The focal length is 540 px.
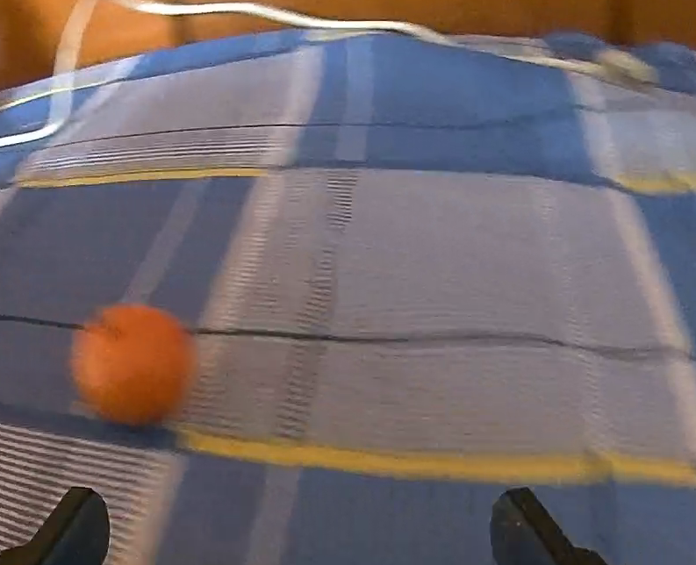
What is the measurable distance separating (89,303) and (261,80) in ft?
0.70

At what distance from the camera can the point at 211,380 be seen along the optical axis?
177 mm

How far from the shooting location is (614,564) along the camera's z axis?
0.12 m

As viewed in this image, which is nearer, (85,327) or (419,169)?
(85,327)

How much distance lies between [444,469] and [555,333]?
67 mm

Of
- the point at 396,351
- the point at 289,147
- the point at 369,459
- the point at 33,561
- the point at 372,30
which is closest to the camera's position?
the point at 33,561

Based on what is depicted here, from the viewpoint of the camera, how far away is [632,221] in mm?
223

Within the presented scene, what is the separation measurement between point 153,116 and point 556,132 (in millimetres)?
252

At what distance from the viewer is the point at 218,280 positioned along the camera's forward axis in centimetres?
21.5

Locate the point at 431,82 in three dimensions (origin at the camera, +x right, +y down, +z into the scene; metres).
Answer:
(0.052, -0.121, 0.309)

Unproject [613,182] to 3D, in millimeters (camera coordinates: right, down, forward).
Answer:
(134, -53, 246)

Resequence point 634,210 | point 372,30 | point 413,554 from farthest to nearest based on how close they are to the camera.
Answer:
point 372,30 > point 634,210 > point 413,554

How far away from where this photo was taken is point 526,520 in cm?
8.9

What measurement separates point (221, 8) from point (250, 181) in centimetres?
20.9

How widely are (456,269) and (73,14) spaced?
0.46 m

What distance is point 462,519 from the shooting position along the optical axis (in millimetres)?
134

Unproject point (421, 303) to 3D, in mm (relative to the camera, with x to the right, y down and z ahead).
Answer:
(27, 8, 195)

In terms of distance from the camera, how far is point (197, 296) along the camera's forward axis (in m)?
0.21

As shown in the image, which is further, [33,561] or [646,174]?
[646,174]

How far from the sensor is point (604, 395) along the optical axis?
0.522 ft

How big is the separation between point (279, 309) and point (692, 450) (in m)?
0.15

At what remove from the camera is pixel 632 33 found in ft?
1.30

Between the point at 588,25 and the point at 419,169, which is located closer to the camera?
the point at 419,169
